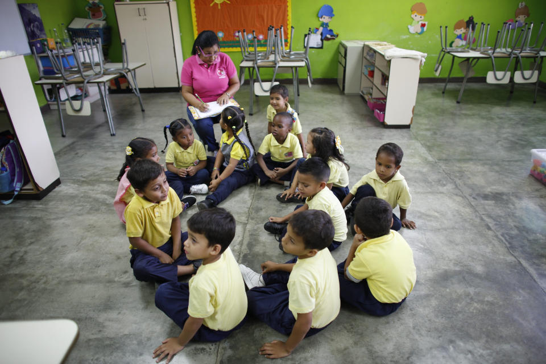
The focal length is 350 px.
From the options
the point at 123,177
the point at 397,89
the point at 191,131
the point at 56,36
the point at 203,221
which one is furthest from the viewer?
the point at 56,36

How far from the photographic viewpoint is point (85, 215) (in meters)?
2.58

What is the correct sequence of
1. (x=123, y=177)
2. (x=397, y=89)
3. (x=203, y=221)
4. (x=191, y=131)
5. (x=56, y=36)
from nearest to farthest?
(x=203, y=221) → (x=123, y=177) → (x=191, y=131) → (x=397, y=89) → (x=56, y=36)

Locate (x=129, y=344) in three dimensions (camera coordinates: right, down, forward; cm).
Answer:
(-63, 72, 156)

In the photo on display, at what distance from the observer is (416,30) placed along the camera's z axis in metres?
5.96

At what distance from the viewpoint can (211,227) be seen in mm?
1322

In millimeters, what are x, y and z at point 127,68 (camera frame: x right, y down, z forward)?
(-1835, -1427, 4465)

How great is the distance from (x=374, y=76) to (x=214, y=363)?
4.24 m

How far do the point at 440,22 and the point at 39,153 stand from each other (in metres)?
6.06

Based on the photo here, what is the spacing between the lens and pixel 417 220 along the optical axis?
2.40 meters

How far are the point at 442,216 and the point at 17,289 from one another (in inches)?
103

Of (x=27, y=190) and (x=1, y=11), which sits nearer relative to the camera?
(x=27, y=190)

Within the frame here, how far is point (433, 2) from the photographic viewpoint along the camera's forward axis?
18.9 ft

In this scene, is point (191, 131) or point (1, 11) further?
point (1, 11)

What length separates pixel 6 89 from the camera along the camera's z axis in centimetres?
248

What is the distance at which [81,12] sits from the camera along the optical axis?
605 cm

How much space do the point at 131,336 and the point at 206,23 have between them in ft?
18.3

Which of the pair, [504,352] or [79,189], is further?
[79,189]

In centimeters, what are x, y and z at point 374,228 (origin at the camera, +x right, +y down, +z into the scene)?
(43, 20, 152)

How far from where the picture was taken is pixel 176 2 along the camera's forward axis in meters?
5.80

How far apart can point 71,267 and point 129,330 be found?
690 mm

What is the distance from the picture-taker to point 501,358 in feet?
4.76

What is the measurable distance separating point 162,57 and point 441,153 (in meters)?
4.56
